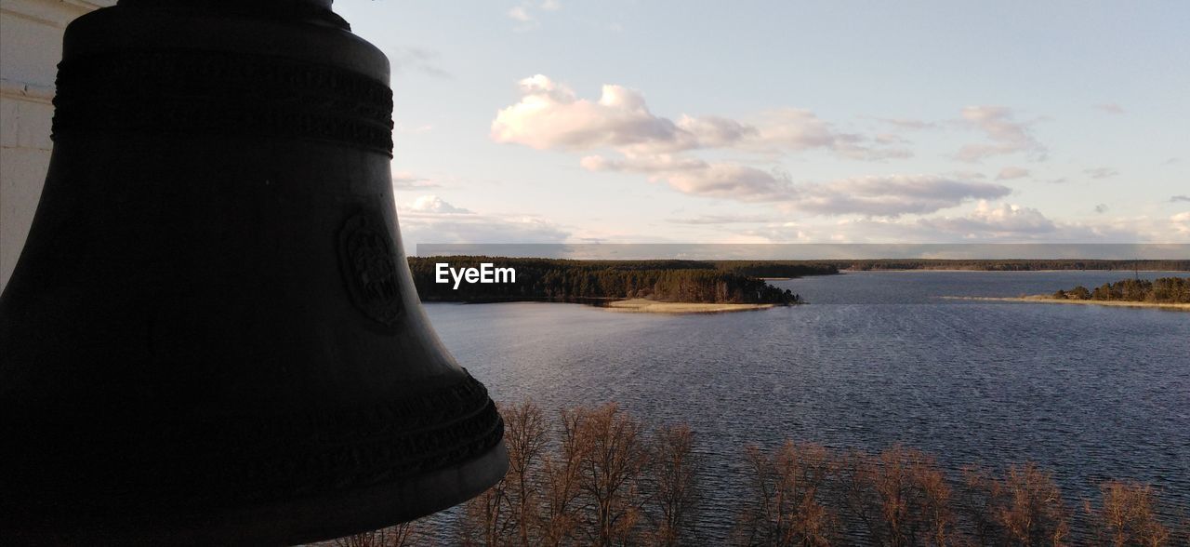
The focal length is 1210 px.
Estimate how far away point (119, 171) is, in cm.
198.6
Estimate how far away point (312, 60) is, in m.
1.99
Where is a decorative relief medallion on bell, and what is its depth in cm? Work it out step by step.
Location: (370, 268)
Endpoints: (356, 215), (387, 326)
Size in the image = sqrt((387 - 356)**2 + (326 - 215)**2) = 115 px
Actual size ~ 19.0 cm
Distance = focal length * actual size / size in the image = 1210 * 19.0 / 115 = 199.9 cm
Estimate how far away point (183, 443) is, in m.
1.97
